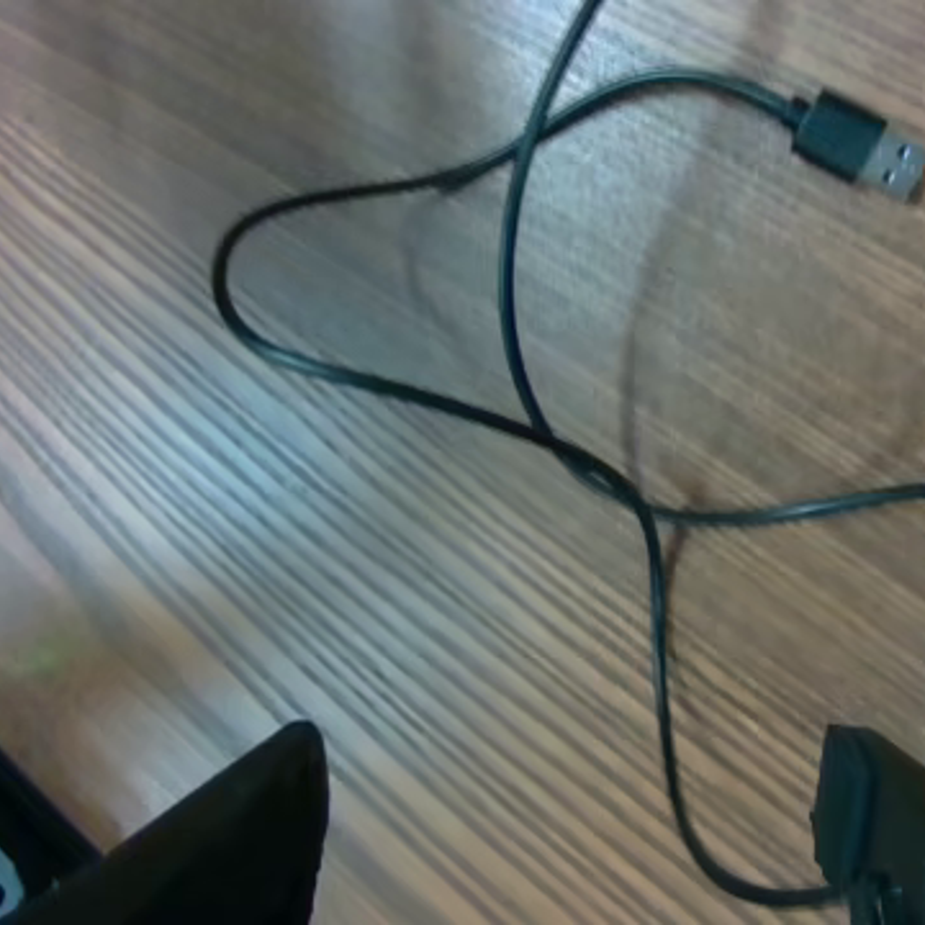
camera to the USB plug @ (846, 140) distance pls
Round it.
About 19 centimeters.

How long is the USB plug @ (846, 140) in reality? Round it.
Roughly 3 centimeters at its longest.

